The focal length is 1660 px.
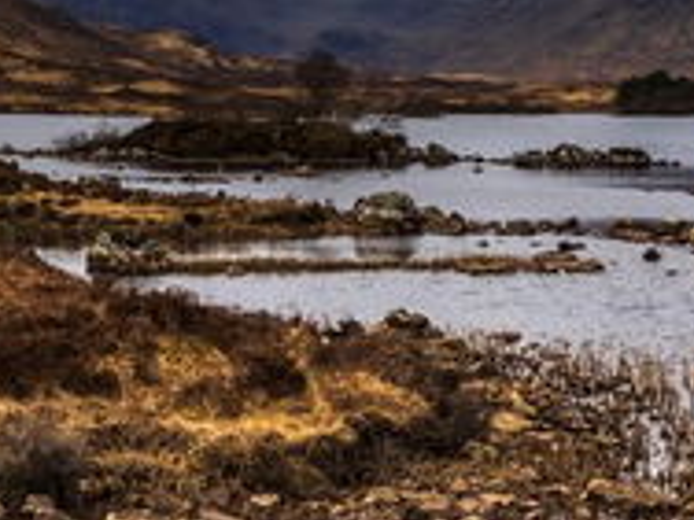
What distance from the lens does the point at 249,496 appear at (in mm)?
25692

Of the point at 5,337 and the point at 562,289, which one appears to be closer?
the point at 5,337

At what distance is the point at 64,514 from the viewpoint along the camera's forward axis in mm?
24562

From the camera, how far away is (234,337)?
105 feet

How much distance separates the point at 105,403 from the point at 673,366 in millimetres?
16367

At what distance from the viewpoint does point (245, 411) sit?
94.1 feet

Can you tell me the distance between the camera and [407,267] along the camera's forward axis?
64.4 meters

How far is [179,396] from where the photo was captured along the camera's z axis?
2891cm

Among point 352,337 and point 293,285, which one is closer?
point 352,337

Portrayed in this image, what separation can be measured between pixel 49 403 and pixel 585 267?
37.5 metres

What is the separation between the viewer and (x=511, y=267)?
208ft

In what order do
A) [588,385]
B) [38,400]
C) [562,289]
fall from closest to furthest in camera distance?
[38,400], [588,385], [562,289]

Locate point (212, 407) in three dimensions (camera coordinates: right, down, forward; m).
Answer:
(-2.20, 2.49, 28.69)

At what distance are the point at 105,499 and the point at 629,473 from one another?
339 inches

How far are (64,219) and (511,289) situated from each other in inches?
1134

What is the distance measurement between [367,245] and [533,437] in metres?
44.0

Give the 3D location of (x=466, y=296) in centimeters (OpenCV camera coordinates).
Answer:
(405, 124, 5526)

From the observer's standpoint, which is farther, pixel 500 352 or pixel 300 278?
pixel 300 278

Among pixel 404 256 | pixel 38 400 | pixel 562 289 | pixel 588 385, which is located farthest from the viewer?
pixel 404 256

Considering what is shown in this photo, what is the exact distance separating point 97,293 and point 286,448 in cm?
924

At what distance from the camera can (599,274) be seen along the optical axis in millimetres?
61671

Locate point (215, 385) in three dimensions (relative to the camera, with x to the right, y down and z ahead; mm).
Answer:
(-2192, 2162, 29360)

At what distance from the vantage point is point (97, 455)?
1045 inches
